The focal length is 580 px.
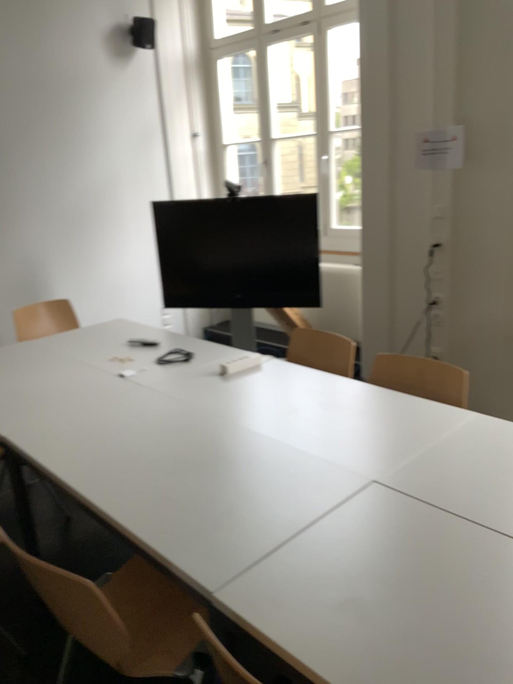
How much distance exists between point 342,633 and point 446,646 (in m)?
0.19

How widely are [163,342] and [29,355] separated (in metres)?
0.70

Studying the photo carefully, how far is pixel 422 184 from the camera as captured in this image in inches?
135

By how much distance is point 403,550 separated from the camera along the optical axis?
1.33 meters

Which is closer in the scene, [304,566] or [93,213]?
[304,566]

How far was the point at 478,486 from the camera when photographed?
1.56 meters

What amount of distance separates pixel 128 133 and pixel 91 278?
126 cm

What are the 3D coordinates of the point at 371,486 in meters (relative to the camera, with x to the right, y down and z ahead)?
(0.32, 0.42, 1.60)

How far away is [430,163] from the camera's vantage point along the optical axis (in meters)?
3.32

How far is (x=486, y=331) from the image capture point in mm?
3369

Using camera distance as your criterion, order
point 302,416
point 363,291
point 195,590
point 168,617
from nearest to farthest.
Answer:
point 195,590 → point 168,617 → point 302,416 → point 363,291

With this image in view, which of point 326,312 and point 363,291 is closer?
point 363,291

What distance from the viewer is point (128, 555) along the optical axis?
7.66 ft

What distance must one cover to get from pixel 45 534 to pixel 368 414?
5.29 feet

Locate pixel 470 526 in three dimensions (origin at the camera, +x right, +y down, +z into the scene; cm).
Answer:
(52, 47, 140)

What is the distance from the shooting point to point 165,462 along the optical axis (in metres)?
1.80

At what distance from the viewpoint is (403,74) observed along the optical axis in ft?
11.0

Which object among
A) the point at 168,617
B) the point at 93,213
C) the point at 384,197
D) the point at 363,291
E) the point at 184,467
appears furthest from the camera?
the point at 93,213

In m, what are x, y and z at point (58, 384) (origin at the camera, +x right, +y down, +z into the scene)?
(-0.87, 0.22, 2.55)

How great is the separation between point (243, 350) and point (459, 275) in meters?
1.54

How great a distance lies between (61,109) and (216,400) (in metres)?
3.22

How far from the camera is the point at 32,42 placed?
13.7ft
